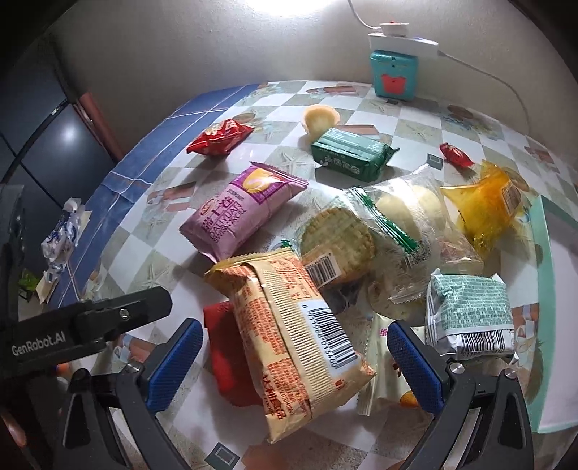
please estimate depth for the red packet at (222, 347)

Around 4.8 in.

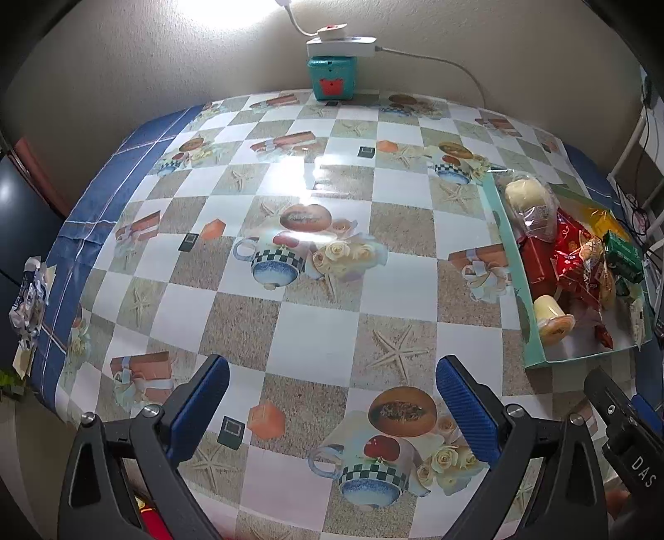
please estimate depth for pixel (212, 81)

Around 15.4 in.

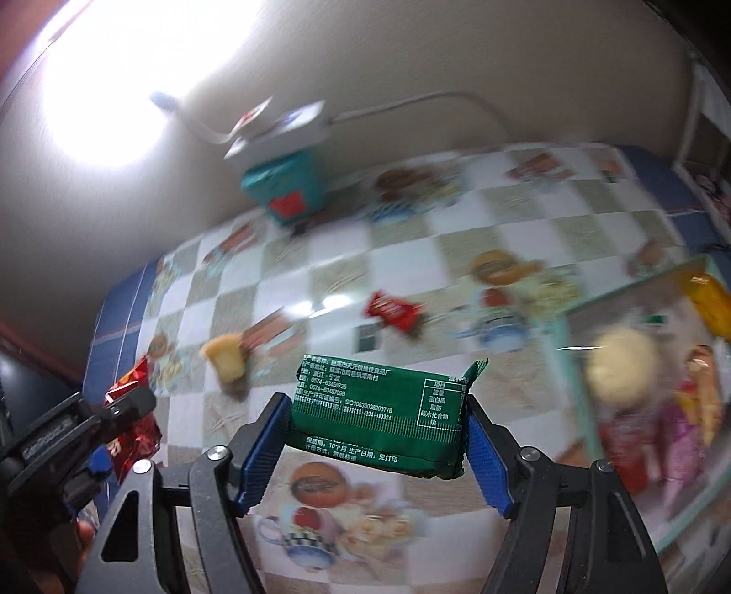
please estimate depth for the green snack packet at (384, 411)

Around 4.0 in.

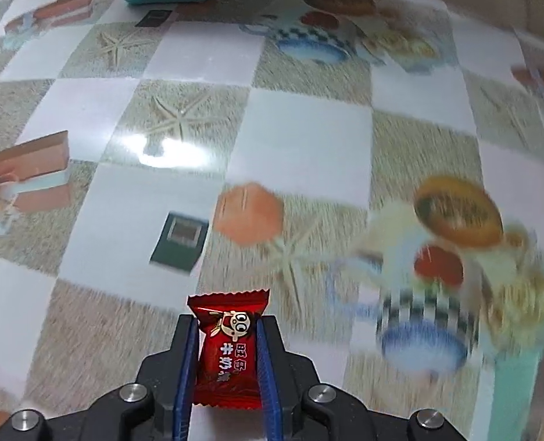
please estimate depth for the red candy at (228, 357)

Around 4.3 in.

